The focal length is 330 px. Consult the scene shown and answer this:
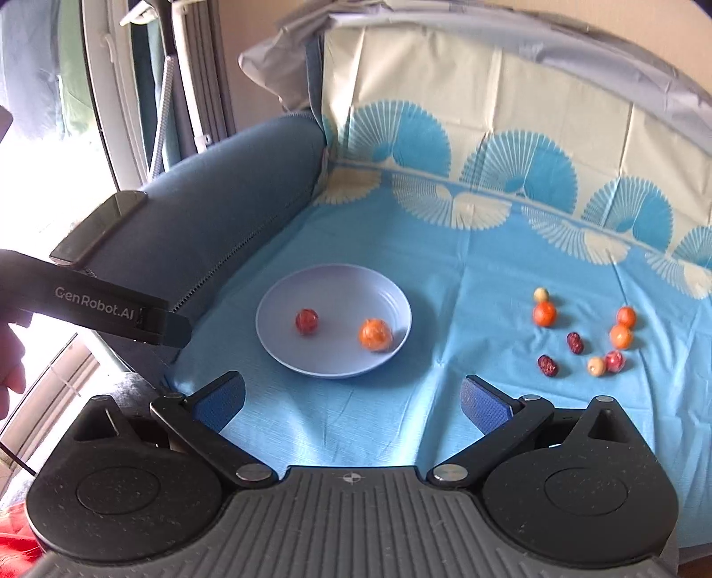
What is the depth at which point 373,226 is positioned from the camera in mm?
603

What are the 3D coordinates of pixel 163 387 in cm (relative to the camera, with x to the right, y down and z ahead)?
(-22.5, 10.6, 33.8)

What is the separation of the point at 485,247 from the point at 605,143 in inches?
15.32

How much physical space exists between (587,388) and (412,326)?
0.822ft

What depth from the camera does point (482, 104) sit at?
0.570 meters

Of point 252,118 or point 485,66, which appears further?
point 252,118

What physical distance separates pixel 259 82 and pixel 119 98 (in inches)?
22.32

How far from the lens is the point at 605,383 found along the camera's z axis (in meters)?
0.336

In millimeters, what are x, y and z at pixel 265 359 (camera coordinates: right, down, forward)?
(-105, 73, 384)

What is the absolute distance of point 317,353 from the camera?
38.9 cm

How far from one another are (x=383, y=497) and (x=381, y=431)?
291 mm

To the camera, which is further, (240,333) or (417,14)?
(417,14)

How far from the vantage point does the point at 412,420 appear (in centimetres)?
32.8

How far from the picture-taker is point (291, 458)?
0.994ft

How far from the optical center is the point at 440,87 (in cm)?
58.2

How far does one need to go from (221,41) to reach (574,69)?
1.025 metres

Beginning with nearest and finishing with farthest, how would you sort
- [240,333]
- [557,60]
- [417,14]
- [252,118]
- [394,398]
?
[394,398]
[240,333]
[557,60]
[417,14]
[252,118]

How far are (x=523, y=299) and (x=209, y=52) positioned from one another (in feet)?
3.597

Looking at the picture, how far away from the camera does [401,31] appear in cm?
54.0

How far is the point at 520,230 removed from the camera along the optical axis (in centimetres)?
59.3

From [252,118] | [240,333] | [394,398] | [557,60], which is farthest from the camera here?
[252,118]

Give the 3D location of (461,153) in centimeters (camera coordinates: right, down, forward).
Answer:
(22.9, -30.9, 64.1)

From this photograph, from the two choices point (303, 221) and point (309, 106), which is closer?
point (303, 221)
